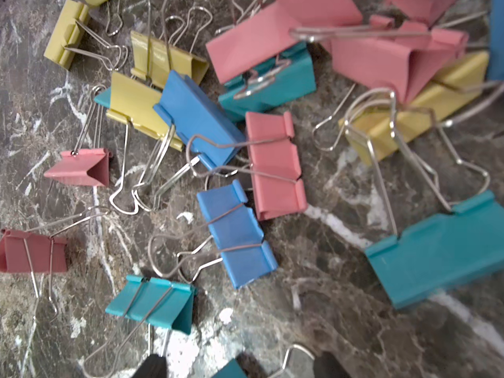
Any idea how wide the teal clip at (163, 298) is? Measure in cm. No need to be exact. 3 cm
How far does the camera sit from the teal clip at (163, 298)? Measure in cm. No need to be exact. 15 cm
